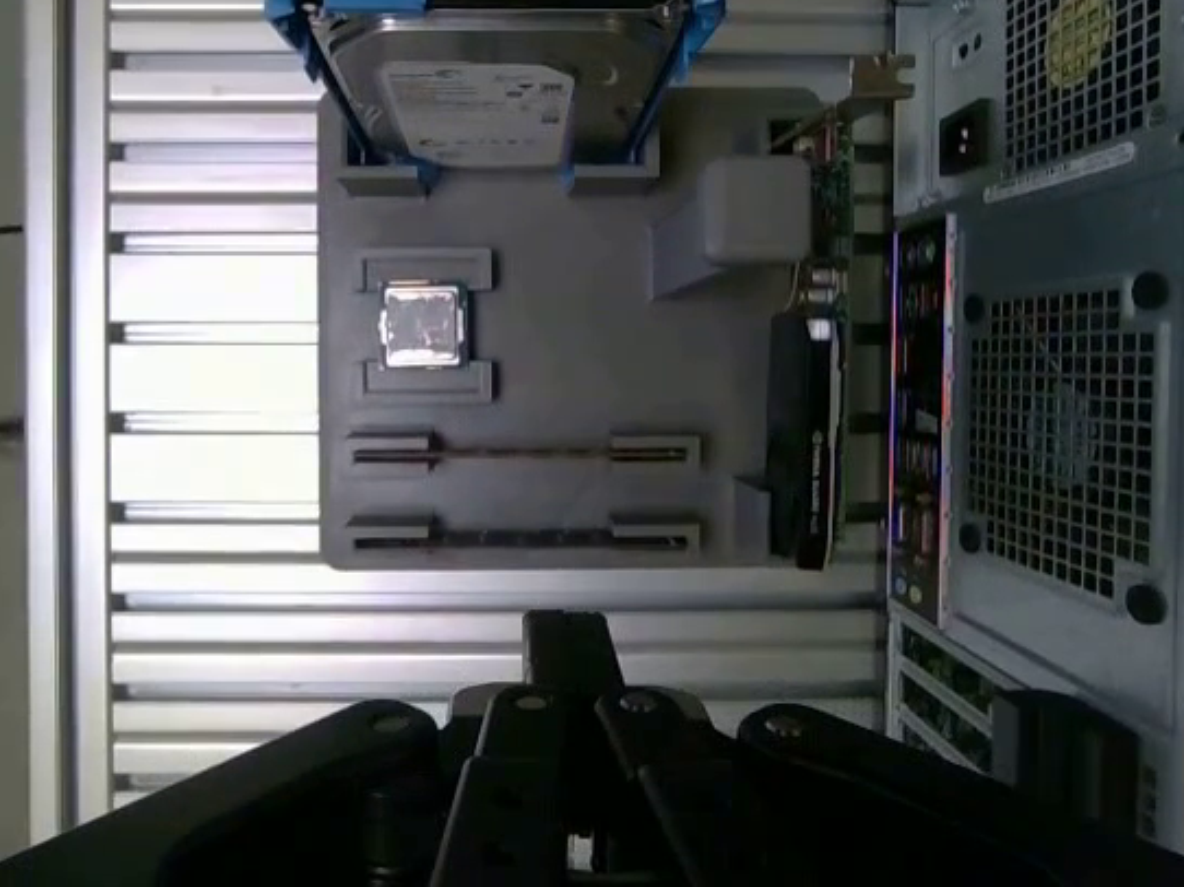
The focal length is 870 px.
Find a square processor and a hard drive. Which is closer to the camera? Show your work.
Square processor: pixel (422, 326), depth ≈ 35.6 cm
Hard drive: pixel (494, 79), depth ≈ 25.9 cm
Compare the depths: 25.9 < 35.6
Closer to the camera: hard drive
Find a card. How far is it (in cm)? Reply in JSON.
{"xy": [804, 453], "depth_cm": 30.0}
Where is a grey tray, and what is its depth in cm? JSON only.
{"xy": [549, 385], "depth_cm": 36.7}
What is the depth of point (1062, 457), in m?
0.257
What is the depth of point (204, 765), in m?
0.376
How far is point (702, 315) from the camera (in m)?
0.367
